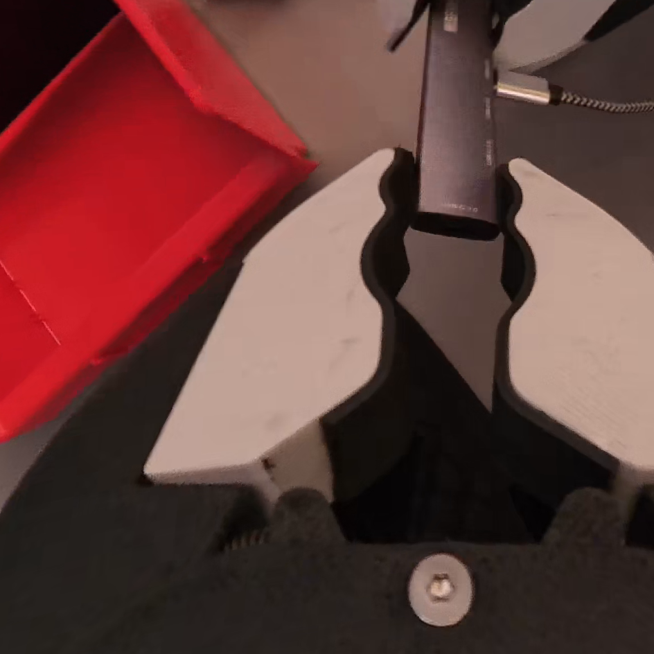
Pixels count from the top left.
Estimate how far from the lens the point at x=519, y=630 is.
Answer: 5.2 cm.
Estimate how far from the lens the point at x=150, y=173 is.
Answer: 32.7 cm.
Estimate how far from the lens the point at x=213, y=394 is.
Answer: 8.1 cm.
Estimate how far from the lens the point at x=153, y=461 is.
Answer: 7.6 cm.
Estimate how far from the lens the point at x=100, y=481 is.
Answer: 7.5 cm.
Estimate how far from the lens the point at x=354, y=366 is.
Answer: 8.0 cm.
